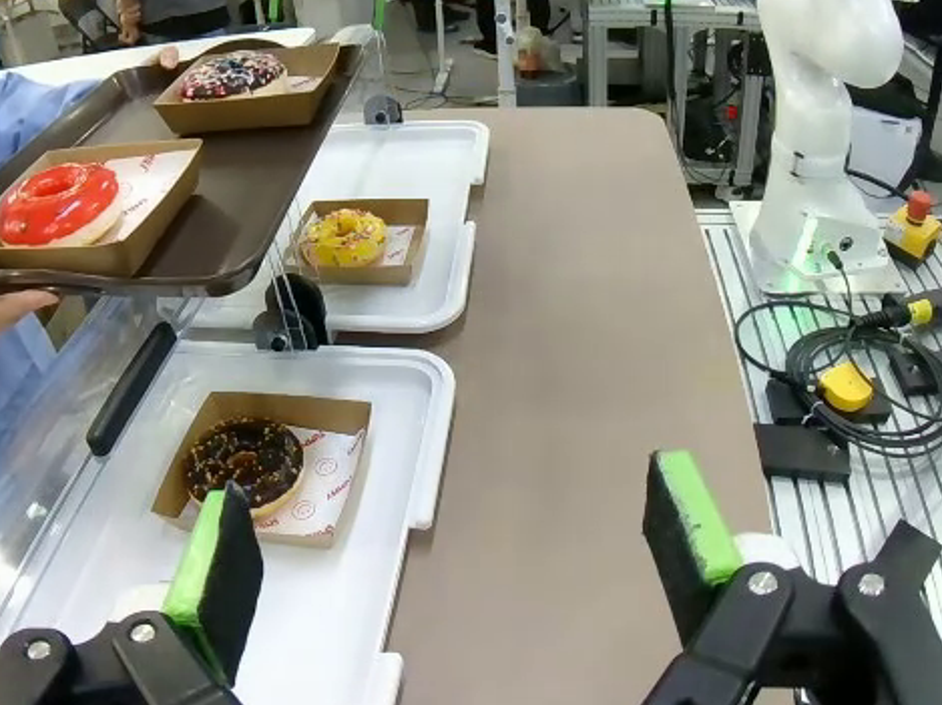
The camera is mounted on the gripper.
Splitting the picture with one vertical line so the yellow donut at pixel (350, 238) and the red donut at pixel (65, 203) land on different sides, which side gets the yellow donut at pixel (350, 238): right or left?

right

Comparing closeness to the camera, which of these claims is accurate: the red donut at pixel (65, 203) is nearer or the yellow donut at pixel (350, 238) is nearer?

the red donut is nearer

After the red donut at pixel (65, 203) and the dark sprinkled donut at pixel (256, 452) trade places, the dark sprinkled donut at pixel (256, 452) ends up on which side of where it started in the image, left or right?

left

After a horizontal flip (left swapped with right), which half of the image would the dark sprinkled donut at pixel (256, 452) be in, left or right?

right

If the camera rolled a half turn around its lens axis, which side of the image would the black tray at pixel (211, 252) be on, left or right?

right

